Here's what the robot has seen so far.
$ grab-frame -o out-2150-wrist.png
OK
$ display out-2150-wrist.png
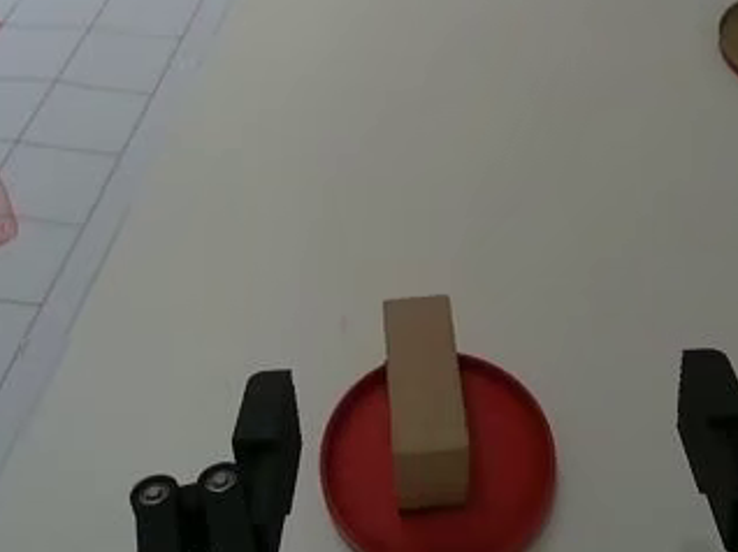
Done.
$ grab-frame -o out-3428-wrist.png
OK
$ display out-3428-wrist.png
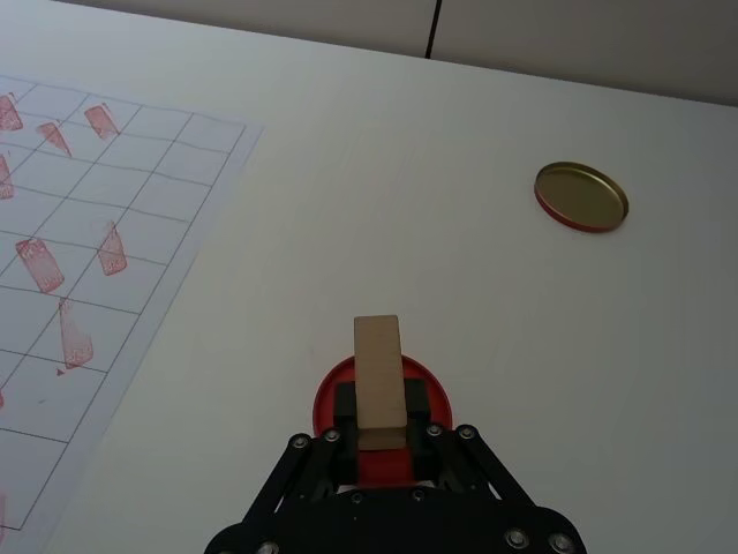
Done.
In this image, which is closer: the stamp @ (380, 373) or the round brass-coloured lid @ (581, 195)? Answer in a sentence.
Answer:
The stamp @ (380, 373) and the round brass-coloured lid @ (581, 195) differ in depth, and the closer of them is the stamp.
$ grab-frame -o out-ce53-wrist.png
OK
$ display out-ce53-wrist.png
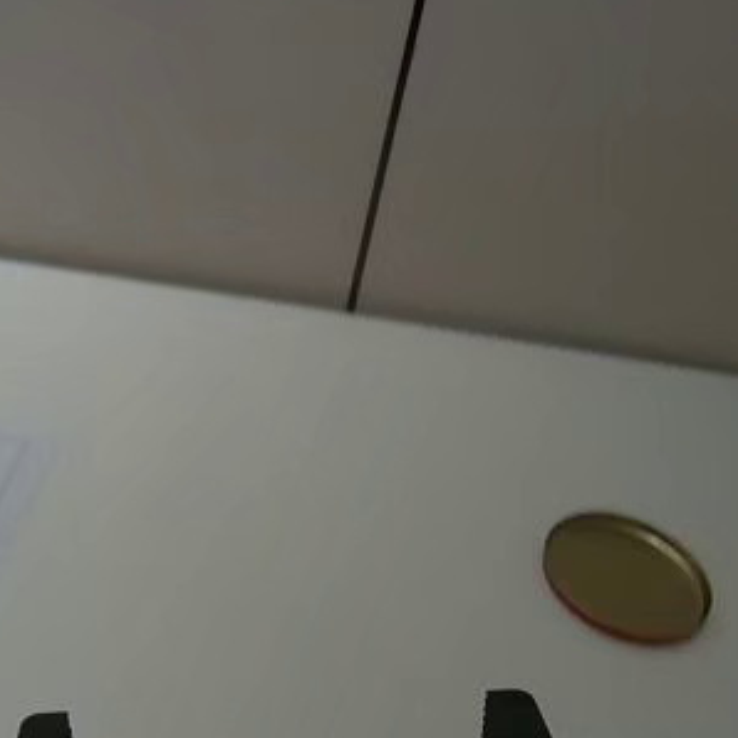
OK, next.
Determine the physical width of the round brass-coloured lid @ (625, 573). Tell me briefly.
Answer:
Width-wise, the round brass-coloured lid @ (625, 573) comes in at 2.6 inches.
